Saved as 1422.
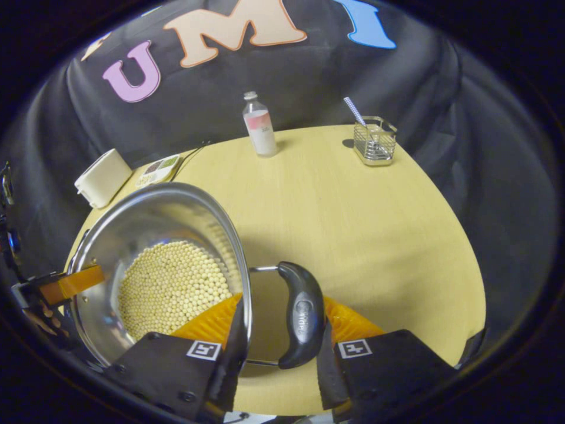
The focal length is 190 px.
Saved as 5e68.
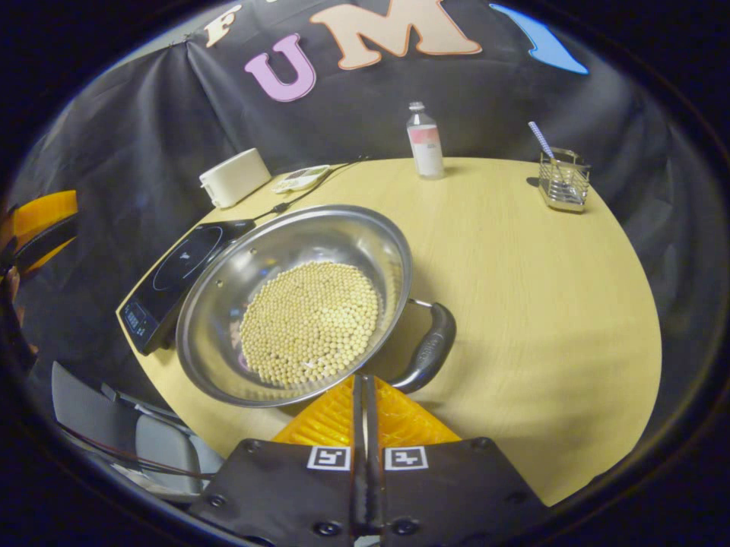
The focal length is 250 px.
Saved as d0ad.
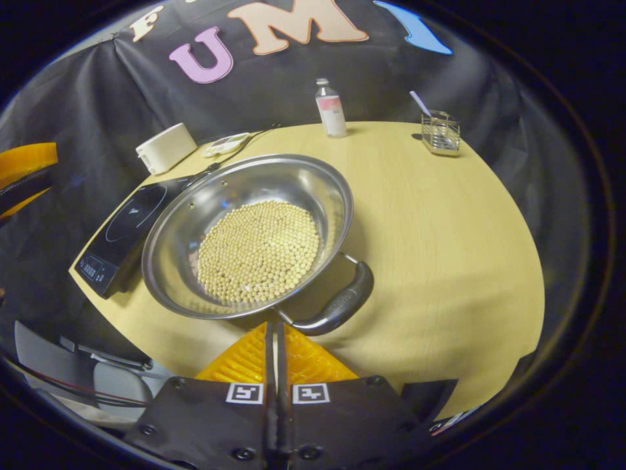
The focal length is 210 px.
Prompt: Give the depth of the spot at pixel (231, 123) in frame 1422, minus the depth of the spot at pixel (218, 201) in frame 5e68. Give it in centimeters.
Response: -10.1cm

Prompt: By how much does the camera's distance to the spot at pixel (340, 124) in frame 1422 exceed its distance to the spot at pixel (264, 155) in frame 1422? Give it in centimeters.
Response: 8.1cm

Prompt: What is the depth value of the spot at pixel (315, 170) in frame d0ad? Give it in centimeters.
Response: 27.7cm

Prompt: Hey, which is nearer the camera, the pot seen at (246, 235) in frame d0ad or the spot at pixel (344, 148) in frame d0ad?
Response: The pot seen at (246, 235) in frame d0ad

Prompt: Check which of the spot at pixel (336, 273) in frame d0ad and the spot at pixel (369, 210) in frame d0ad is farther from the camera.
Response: The spot at pixel (369, 210) in frame d0ad

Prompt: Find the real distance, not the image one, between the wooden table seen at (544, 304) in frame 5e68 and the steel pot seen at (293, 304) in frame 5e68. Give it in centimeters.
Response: 29.5cm

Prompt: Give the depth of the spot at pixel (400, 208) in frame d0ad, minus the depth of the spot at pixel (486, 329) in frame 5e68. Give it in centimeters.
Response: 8.1cm

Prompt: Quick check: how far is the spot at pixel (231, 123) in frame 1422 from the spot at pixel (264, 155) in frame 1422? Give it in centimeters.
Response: 22.6cm

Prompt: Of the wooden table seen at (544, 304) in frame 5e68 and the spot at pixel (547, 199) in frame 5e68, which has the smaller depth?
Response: The wooden table seen at (544, 304) in frame 5e68

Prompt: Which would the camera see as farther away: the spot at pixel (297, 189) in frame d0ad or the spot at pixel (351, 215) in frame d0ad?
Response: The spot at pixel (297, 189) in frame d0ad

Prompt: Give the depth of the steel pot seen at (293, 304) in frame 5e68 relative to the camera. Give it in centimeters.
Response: 29.1cm

